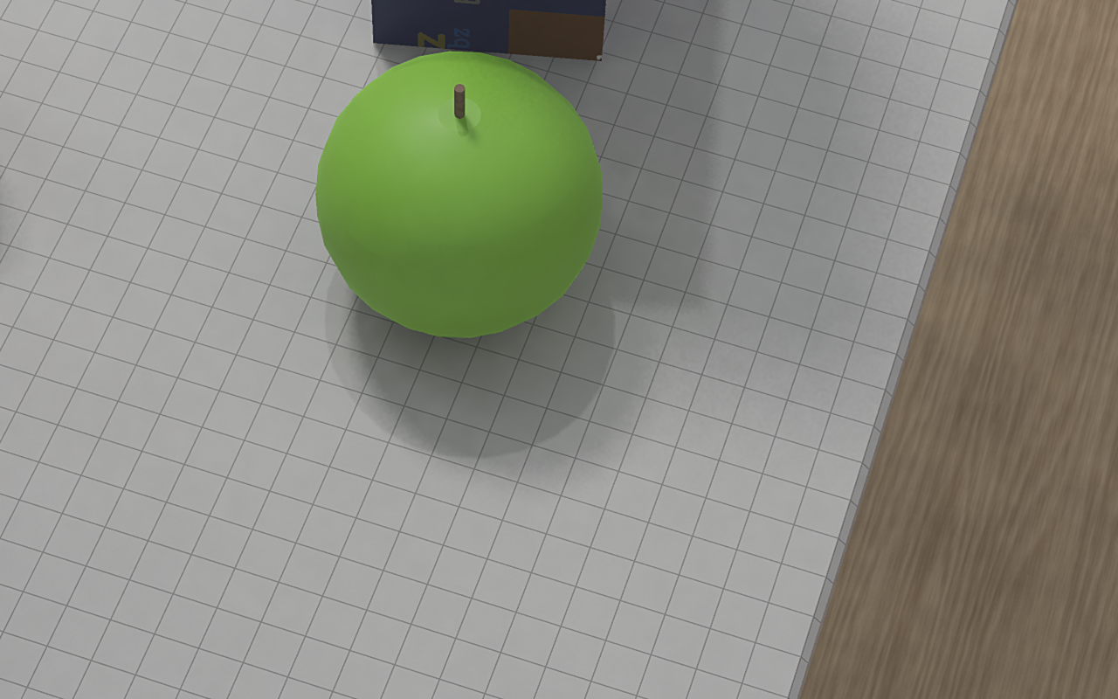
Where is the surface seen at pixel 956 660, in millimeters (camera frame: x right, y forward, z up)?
(214, 1445, -168)

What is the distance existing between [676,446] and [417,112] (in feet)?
0.348

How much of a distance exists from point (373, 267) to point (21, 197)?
114 millimetres

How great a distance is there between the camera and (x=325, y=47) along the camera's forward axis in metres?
0.732

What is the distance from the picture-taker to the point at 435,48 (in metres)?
0.733

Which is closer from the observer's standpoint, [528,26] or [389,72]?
[389,72]

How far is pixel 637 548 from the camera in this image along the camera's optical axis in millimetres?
652

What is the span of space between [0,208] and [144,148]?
0.135ft

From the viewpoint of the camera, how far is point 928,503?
4.909ft

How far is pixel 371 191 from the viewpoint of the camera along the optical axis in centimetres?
63.8

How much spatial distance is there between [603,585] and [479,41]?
0.166 m

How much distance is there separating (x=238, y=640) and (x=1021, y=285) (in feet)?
3.311

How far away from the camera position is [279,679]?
2.069 ft

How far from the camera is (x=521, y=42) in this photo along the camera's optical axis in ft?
2.386

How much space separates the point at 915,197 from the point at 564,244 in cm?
11.5

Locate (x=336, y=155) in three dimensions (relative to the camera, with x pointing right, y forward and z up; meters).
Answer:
(-0.054, 0.648, 0.047)

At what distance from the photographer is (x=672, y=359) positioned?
2.237ft

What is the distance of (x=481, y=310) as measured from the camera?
2.124 ft

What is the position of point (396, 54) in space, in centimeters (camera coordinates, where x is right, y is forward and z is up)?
(-4.4, 73.2, 8.0)

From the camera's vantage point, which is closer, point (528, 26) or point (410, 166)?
point (410, 166)
